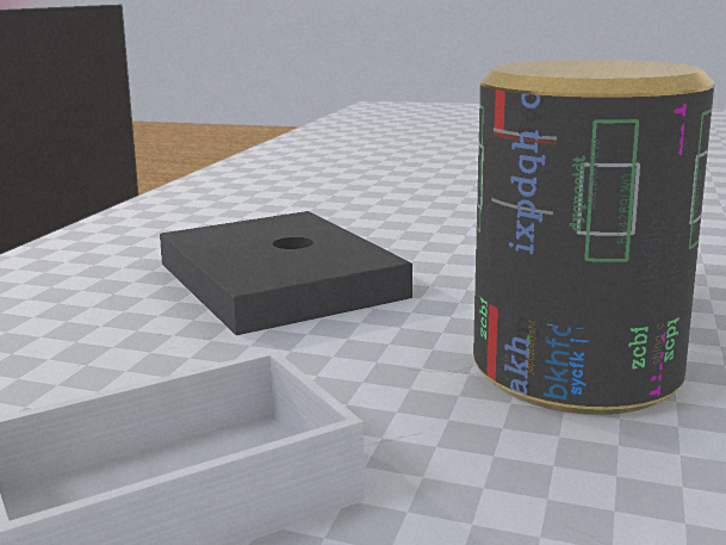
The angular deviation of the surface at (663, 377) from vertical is 0°.
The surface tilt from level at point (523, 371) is 90°.
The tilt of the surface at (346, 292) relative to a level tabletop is 90°.
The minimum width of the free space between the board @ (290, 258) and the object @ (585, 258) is 0.06 m.
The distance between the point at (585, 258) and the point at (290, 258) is 0.16 m.
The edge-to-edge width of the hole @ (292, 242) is 0.02 m.
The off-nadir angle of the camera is 71°.
